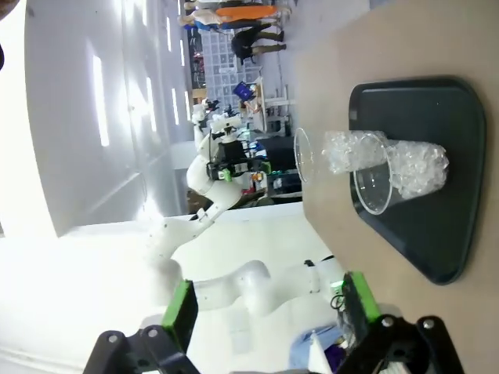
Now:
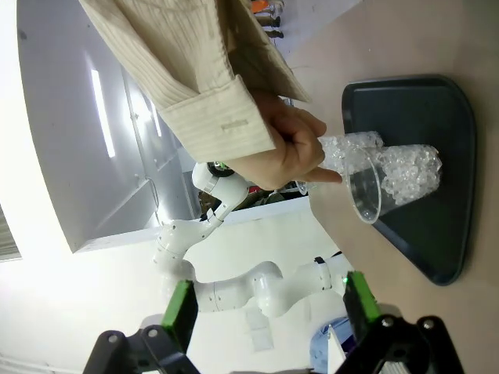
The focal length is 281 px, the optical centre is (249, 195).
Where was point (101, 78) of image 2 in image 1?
[102, 66]
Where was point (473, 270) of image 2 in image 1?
[475, 268]
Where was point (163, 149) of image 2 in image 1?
[156, 144]
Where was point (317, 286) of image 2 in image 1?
[305, 289]
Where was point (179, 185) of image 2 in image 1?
[169, 181]
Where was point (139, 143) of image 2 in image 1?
[133, 136]
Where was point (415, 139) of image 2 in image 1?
[422, 138]
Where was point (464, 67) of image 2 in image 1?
[477, 70]
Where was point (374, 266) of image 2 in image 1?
[369, 268]
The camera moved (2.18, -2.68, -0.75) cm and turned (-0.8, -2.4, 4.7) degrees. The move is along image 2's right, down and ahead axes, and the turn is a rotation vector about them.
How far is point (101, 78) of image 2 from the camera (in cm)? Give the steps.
Same point in image 1: (102, 66)
Lens distortion: too large to triangulate
Estimated depth ~ 302.7 cm
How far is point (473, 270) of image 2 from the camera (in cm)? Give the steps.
Same point in image 1: (475, 268)
Lens distortion: too large to triangulate
Estimated depth ~ 24.6 cm
